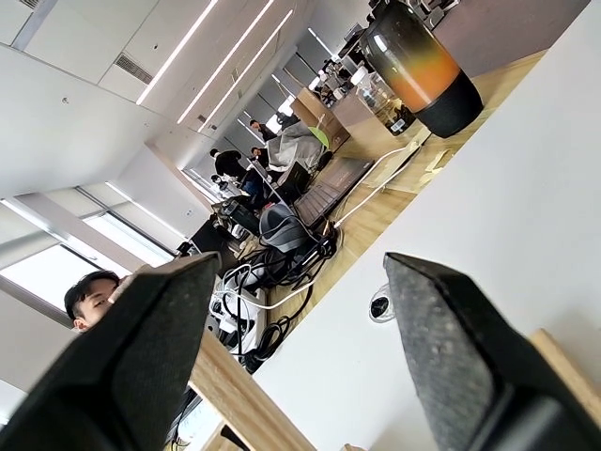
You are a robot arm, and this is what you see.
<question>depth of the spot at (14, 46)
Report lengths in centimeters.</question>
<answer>Approximately 199 centimeters.</answer>
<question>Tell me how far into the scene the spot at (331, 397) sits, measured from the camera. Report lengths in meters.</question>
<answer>Approximately 0.31 meters.</answer>
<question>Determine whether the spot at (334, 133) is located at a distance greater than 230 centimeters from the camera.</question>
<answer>No.</answer>
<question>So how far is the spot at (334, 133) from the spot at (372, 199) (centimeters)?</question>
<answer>Approximately 71 centimeters.</answer>
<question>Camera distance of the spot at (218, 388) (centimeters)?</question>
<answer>Approximately 15 centimeters.</answer>
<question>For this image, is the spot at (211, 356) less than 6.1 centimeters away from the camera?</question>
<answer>No.</answer>
